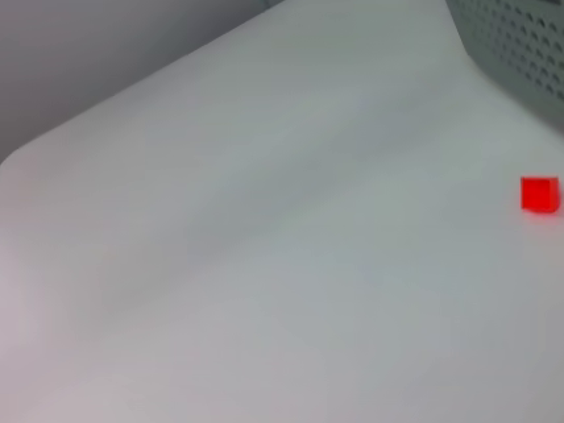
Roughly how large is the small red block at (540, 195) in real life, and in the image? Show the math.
Physical span: about 1.8 cm
Opposite edges: (521, 195), (559, 195)
Span in pixels = 559 - 521 = 38 px
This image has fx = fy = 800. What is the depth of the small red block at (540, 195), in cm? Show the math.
Depth = focal length * physical span / span in pixels = 800 * 1.8 / 38 = 37.9 cm
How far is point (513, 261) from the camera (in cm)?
37.2
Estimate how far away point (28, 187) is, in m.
0.66
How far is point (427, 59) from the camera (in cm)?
55.7
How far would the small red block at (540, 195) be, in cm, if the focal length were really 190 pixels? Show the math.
Depth = focal length * physical span / span in pixels = 190 * 1.8 / 38 = 9.0 cm
